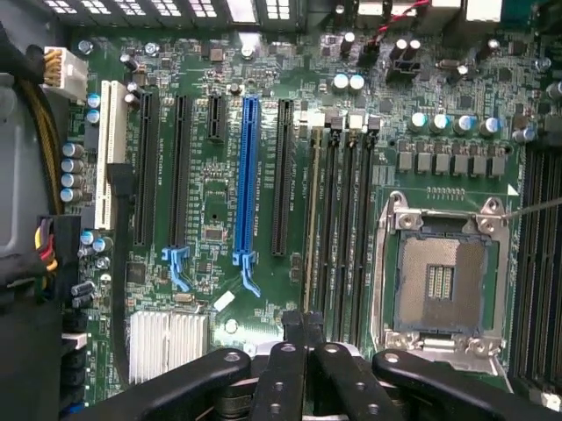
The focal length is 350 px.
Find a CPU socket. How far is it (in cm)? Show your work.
Position in the image: (439, 281)
Edges: (373, 277), (507, 287)
Size in the image = sqrt((507 - 373)**2 + (287 - 277)**2) = 134 px
True size ~ 7.7 cm
Distance = focal length * true size / size in the image = 350 * 7.7 / 134 = 20.1 cm
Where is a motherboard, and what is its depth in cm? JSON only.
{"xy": [212, 201], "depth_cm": 20.9}
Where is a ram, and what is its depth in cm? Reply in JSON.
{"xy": [312, 220], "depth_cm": 20.4}
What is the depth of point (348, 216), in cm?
20.2
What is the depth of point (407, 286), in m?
0.20
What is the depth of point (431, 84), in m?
0.20
